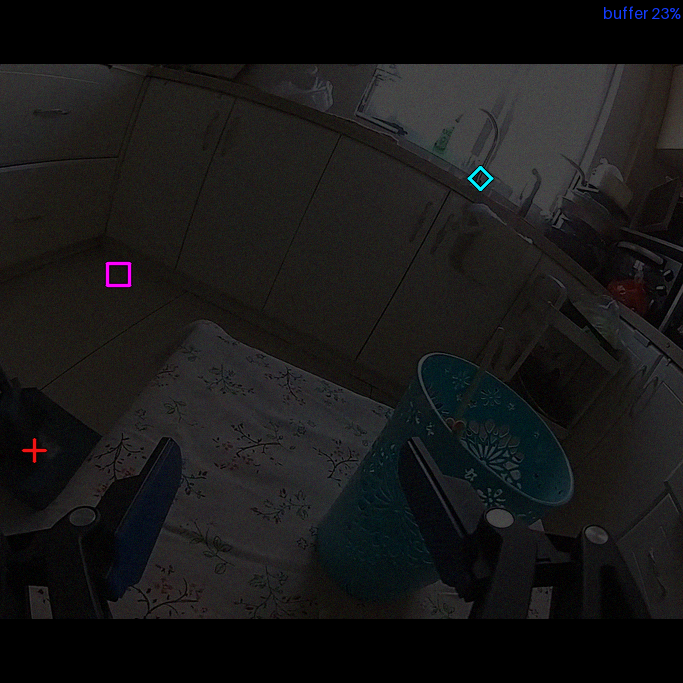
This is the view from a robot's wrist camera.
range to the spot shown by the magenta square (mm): 1178
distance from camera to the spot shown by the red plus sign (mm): 460
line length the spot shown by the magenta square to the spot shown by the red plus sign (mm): 898
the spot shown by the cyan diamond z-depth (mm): 1375
